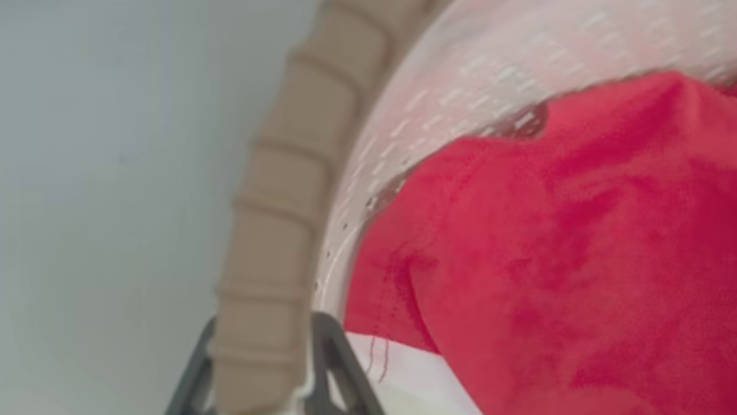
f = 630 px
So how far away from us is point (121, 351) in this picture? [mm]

Its depth is about 194 millimeters.

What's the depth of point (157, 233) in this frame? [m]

Roughly 0.196 meters from the viewpoint.

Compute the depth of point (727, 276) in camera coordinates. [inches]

Its depth is about 7.6 inches.

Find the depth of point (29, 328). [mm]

Approximately 190 millimeters.

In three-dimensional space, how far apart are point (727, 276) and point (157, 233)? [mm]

174 millimeters

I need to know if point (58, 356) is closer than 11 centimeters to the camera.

no

